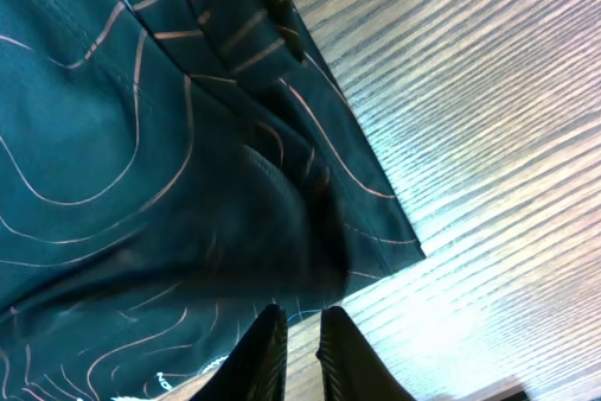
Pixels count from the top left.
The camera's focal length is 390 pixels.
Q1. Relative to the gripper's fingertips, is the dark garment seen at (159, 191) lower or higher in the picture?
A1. In the picture, the dark garment seen at (159, 191) appears higher than the gripper's fingertips.

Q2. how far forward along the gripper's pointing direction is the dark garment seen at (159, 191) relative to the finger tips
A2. Roughly 6.4 centimetres.

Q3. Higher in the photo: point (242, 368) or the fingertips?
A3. The fingertips are higher in the photo.

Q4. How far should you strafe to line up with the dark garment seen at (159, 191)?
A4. It's 5.7 centimetres to the left.

